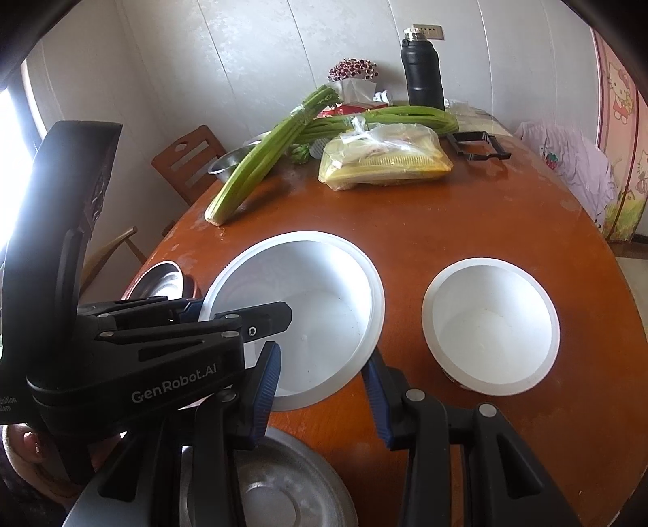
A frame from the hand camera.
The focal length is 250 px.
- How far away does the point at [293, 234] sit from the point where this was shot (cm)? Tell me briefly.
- The depth is 15.8 centimeters.
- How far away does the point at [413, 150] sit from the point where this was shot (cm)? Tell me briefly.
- The depth is 32.5 centimeters.
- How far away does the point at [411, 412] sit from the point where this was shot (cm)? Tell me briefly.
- The depth is 7.0 centimeters.
